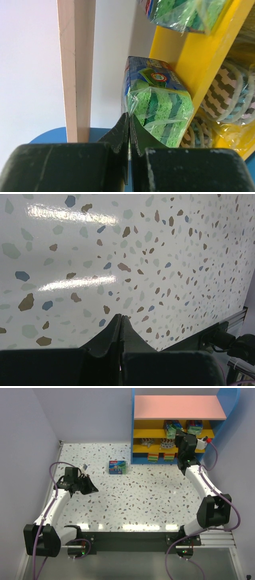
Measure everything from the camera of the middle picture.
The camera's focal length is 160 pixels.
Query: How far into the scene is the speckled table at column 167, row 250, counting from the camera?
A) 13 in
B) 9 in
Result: A
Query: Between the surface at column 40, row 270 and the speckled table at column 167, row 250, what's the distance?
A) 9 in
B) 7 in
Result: A
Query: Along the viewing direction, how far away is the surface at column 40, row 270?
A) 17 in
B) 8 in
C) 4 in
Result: B
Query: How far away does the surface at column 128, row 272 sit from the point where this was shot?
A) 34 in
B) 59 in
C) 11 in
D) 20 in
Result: C
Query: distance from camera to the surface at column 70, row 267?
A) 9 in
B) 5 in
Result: A
